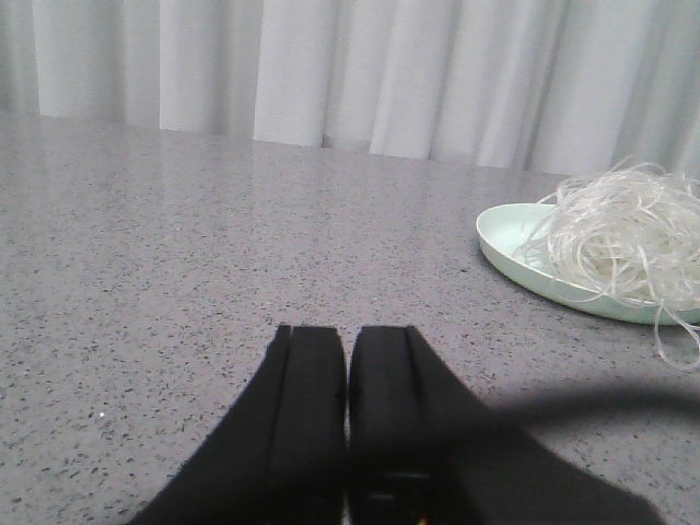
Checking: how far is the point at (x=33, y=102) from my camera right now? Answer: 0.729m.
For the point at (x=327, y=430) and the point at (x=575, y=205), which is farther from the camera? Answer: The point at (x=575, y=205).
How far is the point at (x=522, y=287) from me, looking through this camera? Answer: 0.376m.
Find the real distance, not the image one, between the point at (x=33, y=102) and the point at (x=349, y=410). Answer: 0.794m.
Depth of the point at (x=349, y=410) from the viewer? Answer: 0.094m.
How far is the point at (x=48, y=417) from the point at (x=522, y=287)? Answer: 0.291m.
How much distance separates the camera from the point at (x=48, y=417)? Answer: 0.218m.
Please compute the straight-line distance between the point at (x=575, y=205) and the point at (x=327, y=430). Answer: 0.334m.
